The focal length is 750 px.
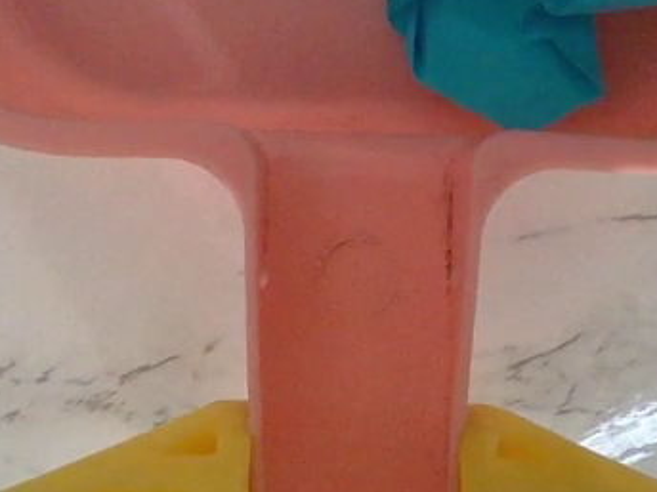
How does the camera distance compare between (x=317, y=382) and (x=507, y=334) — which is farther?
(x=507, y=334)

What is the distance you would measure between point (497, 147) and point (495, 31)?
26mm

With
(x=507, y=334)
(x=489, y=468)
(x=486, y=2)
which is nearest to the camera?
(x=489, y=468)

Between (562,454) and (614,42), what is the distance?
0.064m

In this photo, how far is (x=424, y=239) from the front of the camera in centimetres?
8.4

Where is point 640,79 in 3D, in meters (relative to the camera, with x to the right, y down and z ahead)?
(0.047, -0.025, 0.111)

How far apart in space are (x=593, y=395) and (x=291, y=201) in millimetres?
66

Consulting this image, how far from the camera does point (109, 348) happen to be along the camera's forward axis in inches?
4.68

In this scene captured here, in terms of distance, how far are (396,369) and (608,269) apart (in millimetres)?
50

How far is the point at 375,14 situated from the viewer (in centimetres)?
11.2

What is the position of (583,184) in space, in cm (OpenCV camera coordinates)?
(4.0, -1.0, 11.6)

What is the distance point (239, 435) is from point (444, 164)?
38 millimetres

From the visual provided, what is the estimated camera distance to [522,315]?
119 millimetres

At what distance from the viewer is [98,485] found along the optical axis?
7.6cm

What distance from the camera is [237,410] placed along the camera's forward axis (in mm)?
90

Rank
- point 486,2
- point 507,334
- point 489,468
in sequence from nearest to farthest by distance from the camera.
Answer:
point 489,468 → point 486,2 → point 507,334

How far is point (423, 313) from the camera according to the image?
0.279ft

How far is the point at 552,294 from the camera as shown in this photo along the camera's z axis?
0.118m

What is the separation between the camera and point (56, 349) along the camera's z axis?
0.390 feet

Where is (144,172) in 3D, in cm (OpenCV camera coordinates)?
(-2.8, -1.1, 11.6)

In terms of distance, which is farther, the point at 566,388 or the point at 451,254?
the point at 566,388

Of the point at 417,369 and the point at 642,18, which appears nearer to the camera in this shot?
the point at 417,369

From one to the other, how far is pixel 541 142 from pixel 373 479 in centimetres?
4.2
